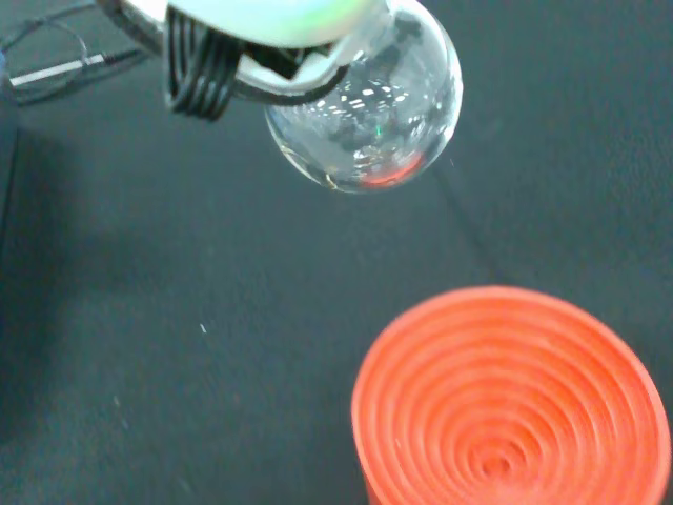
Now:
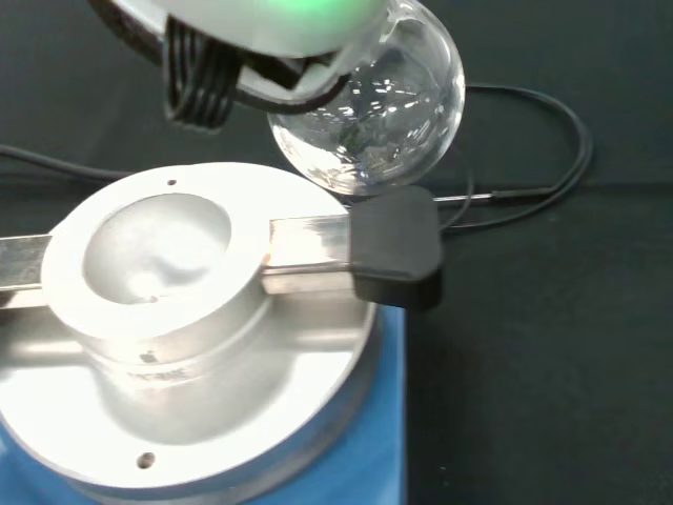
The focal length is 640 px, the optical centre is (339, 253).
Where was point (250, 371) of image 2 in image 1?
out of view
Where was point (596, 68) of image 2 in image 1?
out of view
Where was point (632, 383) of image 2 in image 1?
[190, 128]
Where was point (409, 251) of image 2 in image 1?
out of view
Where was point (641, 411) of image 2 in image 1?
[194, 139]
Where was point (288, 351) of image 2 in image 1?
out of view
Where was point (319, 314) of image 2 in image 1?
out of view
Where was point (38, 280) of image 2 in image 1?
out of view
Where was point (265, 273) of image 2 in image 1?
out of view
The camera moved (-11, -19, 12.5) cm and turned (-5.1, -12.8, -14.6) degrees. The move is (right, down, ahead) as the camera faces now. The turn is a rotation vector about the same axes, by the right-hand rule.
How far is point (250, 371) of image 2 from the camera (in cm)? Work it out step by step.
Match in image 1: out of view, so can't triangulate
Depth ≈ 21.6 cm
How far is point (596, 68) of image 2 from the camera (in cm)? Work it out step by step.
Match in image 1: out of view, so can't triangulate
Depth ≈ 45.5 cm
